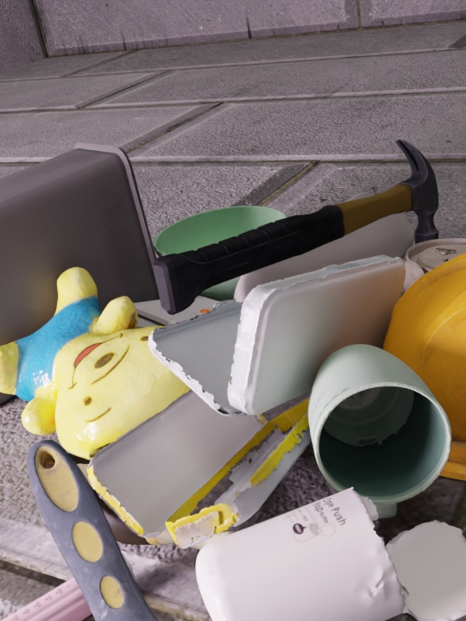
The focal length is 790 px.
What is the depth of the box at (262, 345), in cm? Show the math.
Endpoints: (164, 365), (403, 261)
Real size ≈ 20.2 cm
Size in the image = sqrt((403 - 164)^2 + (365 - 261)^2) = 261 px
Distance = focal length * real size / size in the image = 790 * 20.2 / 261 = 61.1 cm
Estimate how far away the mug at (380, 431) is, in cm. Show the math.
Endpoints: (318, 372), (431, 485)
Real size ≈ 10.7 cm
Size in the image = sqrt((431 - 318)^2 + (485 - 372)^2) = 160 px
Distance = focal length * real size / size in the image = 790 * 10.7 / 160 = 52.8 cm
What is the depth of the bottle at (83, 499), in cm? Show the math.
Endpoints: (27, 459), (211, 551)
Real size ≈ 14.1 cm
Size in the image = sqrt((211 - 27)^2 + (551 - 459)^2) = 206 px
Distance = focal length * real size / size in the image = 790 * 14.1 / 206 = 54.1 cm
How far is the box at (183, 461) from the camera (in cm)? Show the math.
Endpoints: (100, 498), (308, 396)
Real size ≈ 16.1 cm
Size in the image = sqrt((308 - 100)^2 + (498 - 396)^2) = 232 px
Distance = focal length * real size / size in the image = 790 * 16.1 / 232 = 54.8 cm
